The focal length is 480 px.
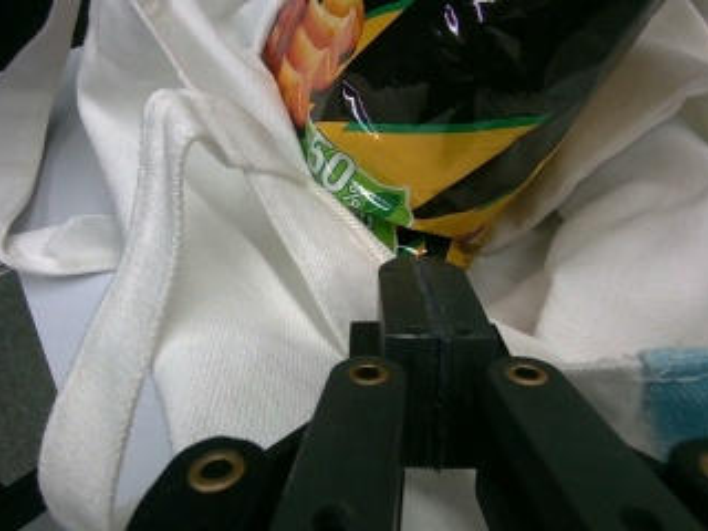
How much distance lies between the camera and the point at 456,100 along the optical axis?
0.114m

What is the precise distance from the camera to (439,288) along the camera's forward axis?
0.095 metres

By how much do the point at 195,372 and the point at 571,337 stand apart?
87mm

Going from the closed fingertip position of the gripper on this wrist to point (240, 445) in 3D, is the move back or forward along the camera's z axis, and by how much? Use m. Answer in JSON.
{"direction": "back", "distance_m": 0.052}

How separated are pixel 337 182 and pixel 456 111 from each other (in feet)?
0.115

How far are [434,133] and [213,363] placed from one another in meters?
0.076

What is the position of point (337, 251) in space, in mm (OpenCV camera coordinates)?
(-4, -4, 120)

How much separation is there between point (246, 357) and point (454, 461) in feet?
0.169

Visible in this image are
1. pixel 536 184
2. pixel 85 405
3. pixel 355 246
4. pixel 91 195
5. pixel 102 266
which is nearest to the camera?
pixel 85 405

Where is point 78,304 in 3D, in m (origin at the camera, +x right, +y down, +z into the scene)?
(-0.112, 0.016, 0.199)

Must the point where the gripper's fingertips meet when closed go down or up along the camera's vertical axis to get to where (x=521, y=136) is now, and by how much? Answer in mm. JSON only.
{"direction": "up", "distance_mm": 39}

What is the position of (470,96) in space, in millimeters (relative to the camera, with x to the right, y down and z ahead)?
(28, -40, 113)

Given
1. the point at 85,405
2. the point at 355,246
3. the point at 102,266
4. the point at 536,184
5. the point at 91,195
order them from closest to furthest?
the point at 85,405
the point at 355,246
the point at 536,184
the point at 102,266
the point at 91,195

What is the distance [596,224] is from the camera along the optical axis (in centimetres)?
14.4

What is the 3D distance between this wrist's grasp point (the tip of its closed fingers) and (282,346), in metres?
0.033

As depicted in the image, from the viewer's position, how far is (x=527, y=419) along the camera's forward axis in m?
0.059

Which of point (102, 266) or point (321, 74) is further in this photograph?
point (102, 266)

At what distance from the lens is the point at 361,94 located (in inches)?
4.93

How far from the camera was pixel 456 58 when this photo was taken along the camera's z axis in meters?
0.109

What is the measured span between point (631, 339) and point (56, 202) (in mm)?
240

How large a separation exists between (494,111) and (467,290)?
0.158 feet

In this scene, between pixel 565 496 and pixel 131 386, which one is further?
pixel 131 386

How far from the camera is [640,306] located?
0.127 meters

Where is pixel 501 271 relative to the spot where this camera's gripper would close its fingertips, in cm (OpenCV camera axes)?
(4.1, -0.4, 6.4)

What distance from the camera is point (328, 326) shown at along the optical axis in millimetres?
117

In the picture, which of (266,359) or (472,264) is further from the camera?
(472,264)

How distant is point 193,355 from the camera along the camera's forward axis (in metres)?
0.109
